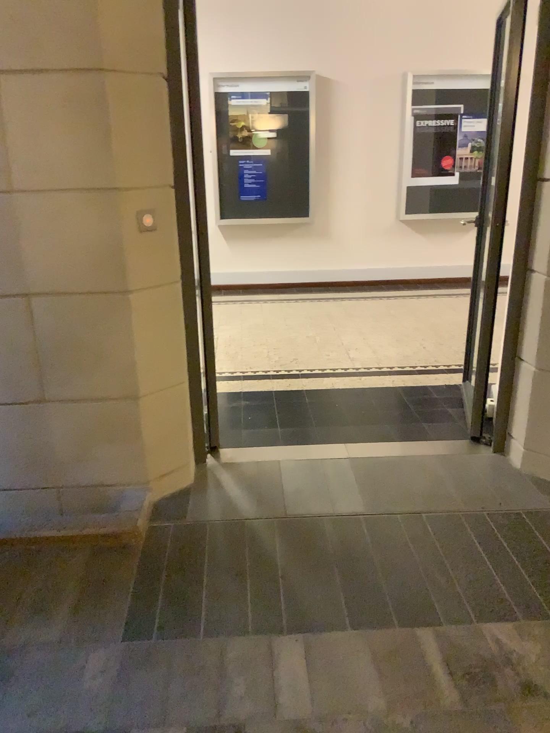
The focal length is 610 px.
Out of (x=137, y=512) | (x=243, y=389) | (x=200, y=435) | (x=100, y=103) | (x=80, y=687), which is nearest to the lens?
(x=80, y=687)

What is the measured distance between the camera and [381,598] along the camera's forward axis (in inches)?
81.1

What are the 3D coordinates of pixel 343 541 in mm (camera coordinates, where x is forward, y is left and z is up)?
(2361, -271, -708)

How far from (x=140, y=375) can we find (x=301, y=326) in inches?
102

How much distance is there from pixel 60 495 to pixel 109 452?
29cm

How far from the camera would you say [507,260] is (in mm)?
2781

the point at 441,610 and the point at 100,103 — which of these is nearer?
the point at 441,610

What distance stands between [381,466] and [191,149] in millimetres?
1686

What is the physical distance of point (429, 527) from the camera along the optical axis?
8.00 ft

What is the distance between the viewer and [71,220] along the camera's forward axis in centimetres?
225

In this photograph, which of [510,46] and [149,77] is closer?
[149,77]

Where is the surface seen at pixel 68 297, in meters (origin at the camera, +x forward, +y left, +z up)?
(2.35, 0.79, 0.23)

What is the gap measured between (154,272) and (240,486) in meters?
1.03

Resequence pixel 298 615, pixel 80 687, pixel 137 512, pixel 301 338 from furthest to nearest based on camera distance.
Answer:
pixel 301 338, pixel 137 512, pixel 298 615, pixel 80 687

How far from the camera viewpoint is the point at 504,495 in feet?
8.63

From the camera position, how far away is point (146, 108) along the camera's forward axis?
224cm

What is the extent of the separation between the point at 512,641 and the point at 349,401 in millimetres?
1974

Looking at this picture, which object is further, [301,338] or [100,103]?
[301,338]

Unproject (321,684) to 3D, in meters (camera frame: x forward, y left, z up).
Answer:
(1.74, -0.13, -0.93)

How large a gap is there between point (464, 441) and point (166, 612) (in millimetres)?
1826

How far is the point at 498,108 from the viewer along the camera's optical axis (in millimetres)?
2654

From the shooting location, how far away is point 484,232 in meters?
2.86

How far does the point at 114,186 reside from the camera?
2.24 metres
